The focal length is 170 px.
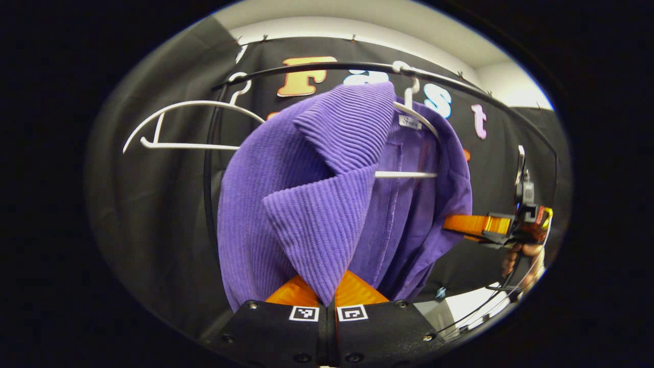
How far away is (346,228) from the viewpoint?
0.285 ft

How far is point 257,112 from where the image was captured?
2.118ft

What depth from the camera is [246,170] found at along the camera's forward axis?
0.358 feet

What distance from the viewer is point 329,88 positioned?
622 millimetres

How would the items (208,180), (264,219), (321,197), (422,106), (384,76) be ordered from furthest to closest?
(384,76), (208,180), (422,106), (264,219), (321,197)

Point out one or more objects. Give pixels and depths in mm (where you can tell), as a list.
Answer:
- black curved rail (357, 66): 173 mm
- white hanger (426, 122)

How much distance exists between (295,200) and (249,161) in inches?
2.16

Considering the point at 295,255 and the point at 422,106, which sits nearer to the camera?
the point at 295,255

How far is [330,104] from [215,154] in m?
0.730

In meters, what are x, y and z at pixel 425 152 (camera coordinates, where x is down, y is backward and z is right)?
(-0.058, -0.212, 0.152)

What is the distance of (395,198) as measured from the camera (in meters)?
0.196

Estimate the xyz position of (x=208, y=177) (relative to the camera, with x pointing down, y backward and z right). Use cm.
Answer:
(-1.8, -27.7, -24.7)

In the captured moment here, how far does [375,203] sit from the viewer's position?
19.2 cm

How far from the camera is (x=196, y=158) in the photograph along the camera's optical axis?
531 mm

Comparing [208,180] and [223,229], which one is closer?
[223,229]

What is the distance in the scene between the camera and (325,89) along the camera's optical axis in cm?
62.2

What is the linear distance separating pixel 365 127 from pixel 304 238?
8.1cm

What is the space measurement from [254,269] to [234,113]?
808mm
